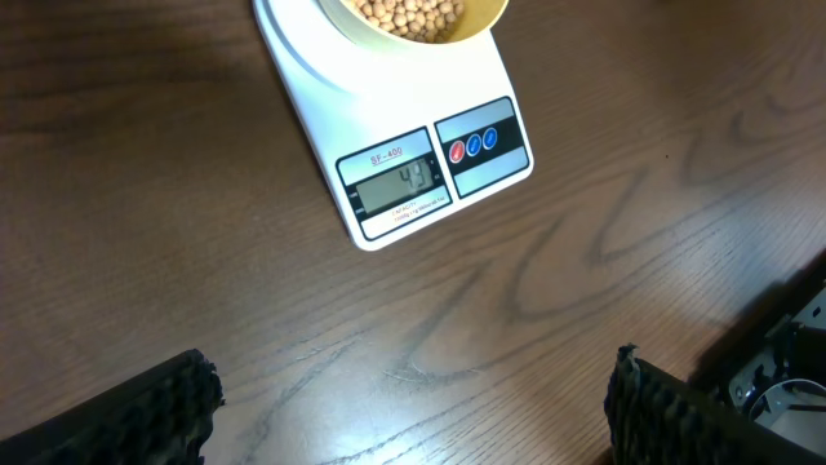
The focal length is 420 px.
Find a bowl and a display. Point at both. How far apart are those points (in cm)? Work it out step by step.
Bowl: pixel (374, 36), depth ≈ 21.3 cm
Display: pixel (396, 185), depth ≈ 27.4 cm
Offset across the image ≈ 6.9 cm
Depth offset = 27.4 - 21.3 = 6.1 cm
Straight-line distance = sqrt(offset across the image^2 + depth offset^2) = sqrt(6.9^2 + 6.1^2) = 9.2 cm
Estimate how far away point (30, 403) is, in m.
0.211
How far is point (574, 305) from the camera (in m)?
0.347
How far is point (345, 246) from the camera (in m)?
0.277
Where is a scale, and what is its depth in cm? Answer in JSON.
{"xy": [411, 120], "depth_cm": 27.4}
